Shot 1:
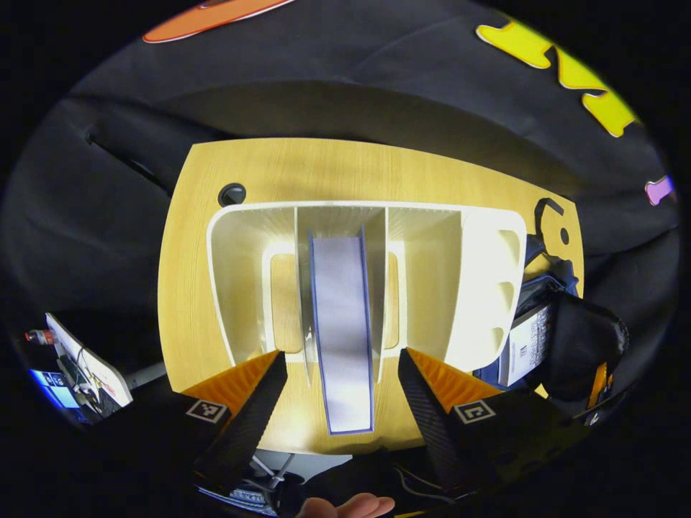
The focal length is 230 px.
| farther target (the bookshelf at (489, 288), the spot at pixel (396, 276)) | spot at pixel (396, 276) |
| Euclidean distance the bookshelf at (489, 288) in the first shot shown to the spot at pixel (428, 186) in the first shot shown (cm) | 26 |
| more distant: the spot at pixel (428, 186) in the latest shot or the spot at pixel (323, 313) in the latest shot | spot at pixel (428, 186) in the latest shot |
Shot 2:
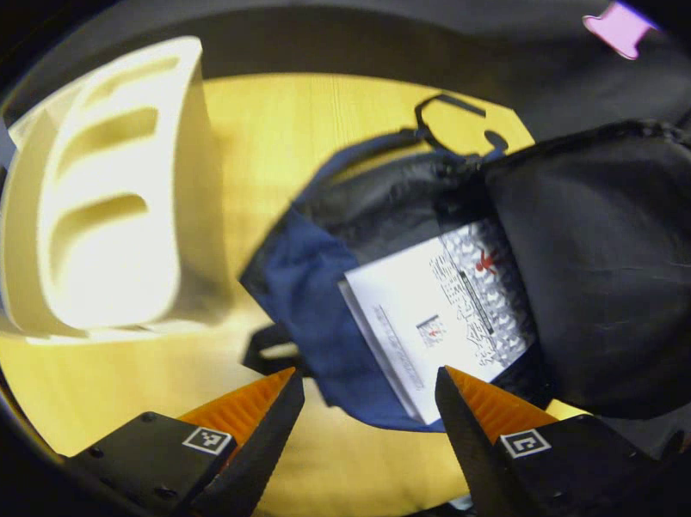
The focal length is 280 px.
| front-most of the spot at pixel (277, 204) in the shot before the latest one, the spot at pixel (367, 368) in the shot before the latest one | spot at pixel (367, 368) in the shot before the latest one |
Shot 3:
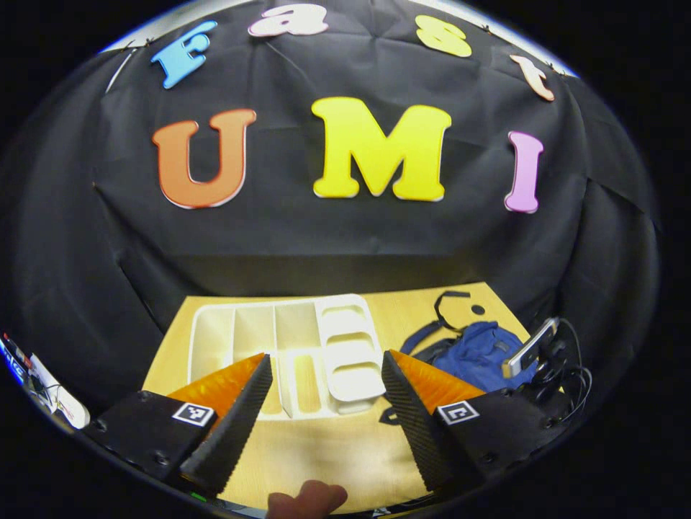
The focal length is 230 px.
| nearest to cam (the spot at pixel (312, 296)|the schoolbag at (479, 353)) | schoolbag at (479, 353) |
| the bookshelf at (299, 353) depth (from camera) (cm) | 48 |
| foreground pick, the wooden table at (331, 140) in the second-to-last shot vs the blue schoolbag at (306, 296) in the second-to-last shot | blue schoolbag |
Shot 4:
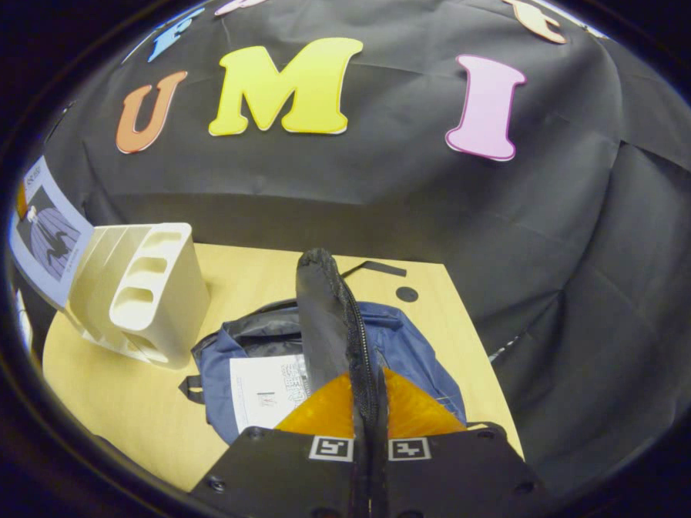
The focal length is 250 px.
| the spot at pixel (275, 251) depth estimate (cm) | 75 |
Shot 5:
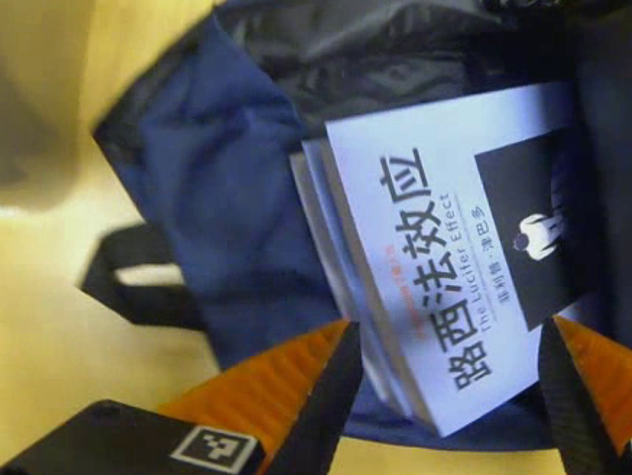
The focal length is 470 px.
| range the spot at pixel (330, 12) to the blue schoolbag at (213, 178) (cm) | 11 |
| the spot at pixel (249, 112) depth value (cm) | 22 |
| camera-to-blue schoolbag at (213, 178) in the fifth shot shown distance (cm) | 22 |
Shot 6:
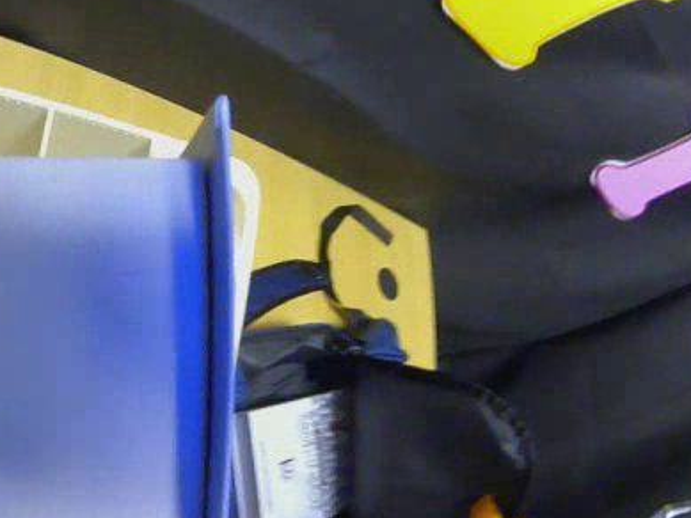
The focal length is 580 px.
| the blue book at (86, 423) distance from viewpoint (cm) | 7 |
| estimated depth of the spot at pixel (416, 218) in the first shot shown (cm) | 22 |
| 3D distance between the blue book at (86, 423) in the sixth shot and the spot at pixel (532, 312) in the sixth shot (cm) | 98 |
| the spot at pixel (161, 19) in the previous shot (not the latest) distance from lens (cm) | 23 |
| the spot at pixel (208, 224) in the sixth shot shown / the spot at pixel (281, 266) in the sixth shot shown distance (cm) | 60 |
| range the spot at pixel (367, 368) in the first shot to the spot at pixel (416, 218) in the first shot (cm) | 17 |
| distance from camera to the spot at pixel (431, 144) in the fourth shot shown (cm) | 51 |
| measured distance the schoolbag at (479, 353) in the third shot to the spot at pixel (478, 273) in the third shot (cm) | 41 |
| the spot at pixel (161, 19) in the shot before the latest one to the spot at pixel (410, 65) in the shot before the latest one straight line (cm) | 15 |
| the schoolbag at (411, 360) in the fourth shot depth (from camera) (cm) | 39 |
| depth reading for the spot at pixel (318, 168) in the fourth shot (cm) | 57 |
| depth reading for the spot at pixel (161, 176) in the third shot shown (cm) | 40 |
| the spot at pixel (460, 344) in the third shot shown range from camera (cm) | 43 |
